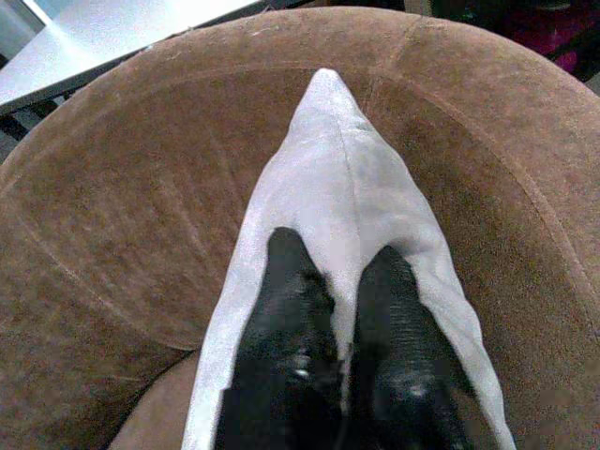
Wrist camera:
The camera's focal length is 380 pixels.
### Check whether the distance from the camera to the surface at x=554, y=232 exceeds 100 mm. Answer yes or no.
yes

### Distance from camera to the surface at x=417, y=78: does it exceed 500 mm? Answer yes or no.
no

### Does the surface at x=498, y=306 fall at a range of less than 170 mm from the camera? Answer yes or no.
no

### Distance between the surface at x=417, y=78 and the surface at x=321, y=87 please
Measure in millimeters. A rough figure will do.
The distance is about 137 mm.

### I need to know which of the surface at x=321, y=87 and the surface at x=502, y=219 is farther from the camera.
My answer is the surface at x=502, y=219.

